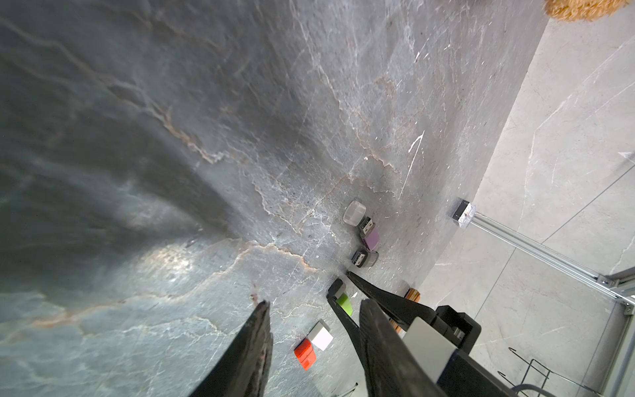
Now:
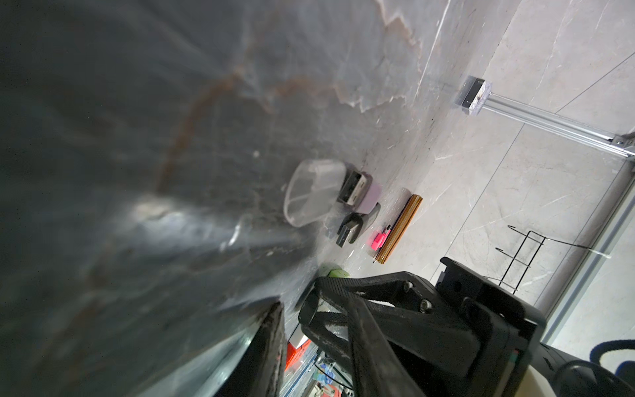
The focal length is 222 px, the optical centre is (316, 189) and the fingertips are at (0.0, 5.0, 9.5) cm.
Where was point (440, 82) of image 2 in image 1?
[418, 192]
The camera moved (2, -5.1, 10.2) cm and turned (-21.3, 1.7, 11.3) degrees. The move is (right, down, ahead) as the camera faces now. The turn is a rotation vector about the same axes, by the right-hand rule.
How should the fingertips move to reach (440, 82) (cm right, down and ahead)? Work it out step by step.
In image 1: (418, 192)
Lens distortion: small
Corrected for the turn = (418, 192) rotated by (21.3, -1.7, -11.3) degrees = (408, 85)
Shift in x = 408 - 440 = -32 px
Pixels from centre = 408 - 316 = 92 px
Depth = (focal length * move right - pixels from centre * move ahead) / shift = (222 * 2 - 92 * 10.2) / (-32) = (444 - 938.4) / (-32) = -494.4 / (-32) = 15.4 cm
Right of the camera ≈ 8.6 cm
Down from the camera ≈ -6.9 cm
From the fingertips = (right, down, depth) - fingertips = (8.6, -6.9, 15.4) - (0.0, 5.0, 9.5) = (8.6, -11.9, 5.9) cm
Is that point where the fingertips would close? no
